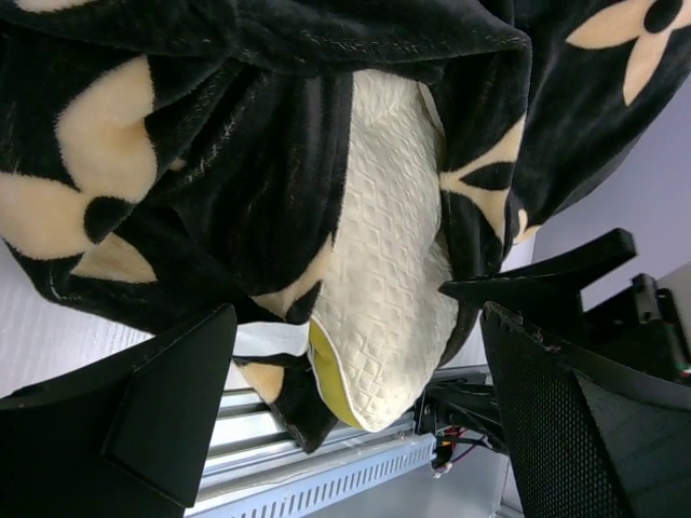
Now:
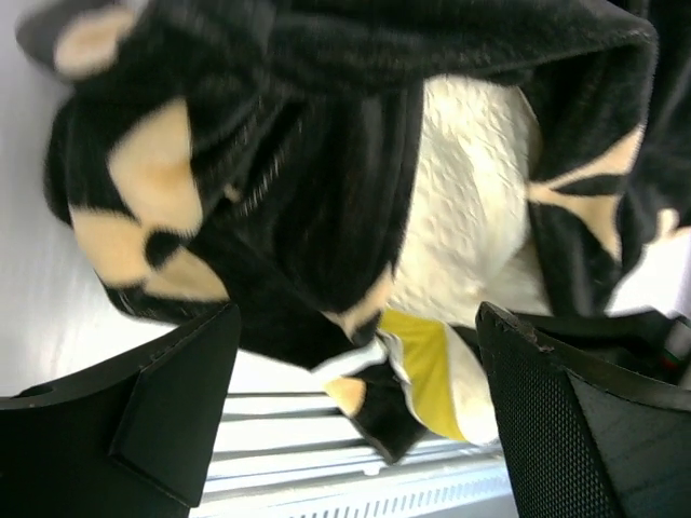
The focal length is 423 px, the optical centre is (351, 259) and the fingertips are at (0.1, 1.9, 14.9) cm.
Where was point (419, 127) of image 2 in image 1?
[350, 112]
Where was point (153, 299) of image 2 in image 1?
[80, 280]
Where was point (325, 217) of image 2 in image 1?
[269, 188]
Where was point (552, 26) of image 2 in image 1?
[461, 27]
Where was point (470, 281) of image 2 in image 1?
[387, 255]
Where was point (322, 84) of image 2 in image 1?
[282, 54]
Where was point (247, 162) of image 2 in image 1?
[199, 129]
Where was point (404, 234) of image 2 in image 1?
[341, 206]
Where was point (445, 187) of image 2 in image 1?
[367, 168]
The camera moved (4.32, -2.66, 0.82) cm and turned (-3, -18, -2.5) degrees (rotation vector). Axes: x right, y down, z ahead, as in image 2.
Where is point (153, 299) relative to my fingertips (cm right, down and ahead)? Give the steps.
Match in image 1: (80, 280)
Lens distortion: small
Without the rotation = (80, 280) rotated by (3, 18, 2.5) degrees = (240, 249)
Shift in x = 240 - 153 = 87 px
Pixels from centre = 240 - 351 = -111 px
Depth = (focal length × move right - pixels from centre × move ahead) / shift = (423 × 4.32 - (-111) × 0.82) / 87 = (1827.36 - (-91.02)) / 87 = 1918.38 / 87 = 22.1 cm
Right of the camera = (x - centre x) × depth / focal length = (153 - 351) × 22.1 / 423 = -10.3 cm
Down from the camera = (y - centre y) × depth / focal length = (299 - 259) × 22.1 / 423 = 2.1 cm
Offset = (right, down, depth) - fingertips = (-10.3, 2.1, 22.1) - (0.1, 1.9, 14.9) = (-10.4, 0.2, 7.2) cm
Would closing now pinch that exact spot? no
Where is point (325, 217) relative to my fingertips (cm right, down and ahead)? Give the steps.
Match in image 1: (269, 188)
Lens distortion: small
Without the rotation = (269, 188) rotated by (3, 18, 2.5) degrees = (407, 165)
Shift in x = 407 - 325 = 82 px
Pixels from centre = 407 - 351 = 56 px
Depth = (focal length × move right - pixels from centre × move ahead) / shift = (423 × 4.32 - 56 × 0.82) / 82 = (1827.36 - 45.92) / 82 = 1781.44 / 82 = 21.7 cm
Right of the camera = (x - centre x) × depth / focal length = (325 - 351) × 21.7 / 423 = -1.3 cm
Down from the camera = (y - centre y) × depth / focal length = (217 - 259) × 21.7 / 423 = -2.2 cm
Offset = (right, down, depth) - fingertips = (-1.3, -2.2, 21.7) - (0.1, 1.9, 14.9) = (-1.4, -4.1, 6.8) cm
Would closing now pinch that exact spot? no
